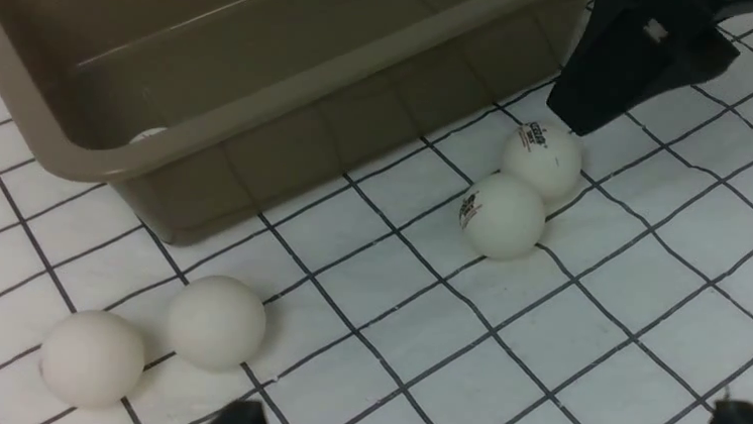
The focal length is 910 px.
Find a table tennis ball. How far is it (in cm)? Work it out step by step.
Pixel: (94, 349)
Edge pixels: (92, 311), (92, 408)
Size in pixels = 408 − 311 = 97 px
Real size ≈ 3.9 cm
Depth = focal length × real size ÷ size in pixels = 910 × 3.9 ÷ 97 = 36.6 cm
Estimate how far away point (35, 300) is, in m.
0.420
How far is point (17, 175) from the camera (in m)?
0.473
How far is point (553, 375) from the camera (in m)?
0.387
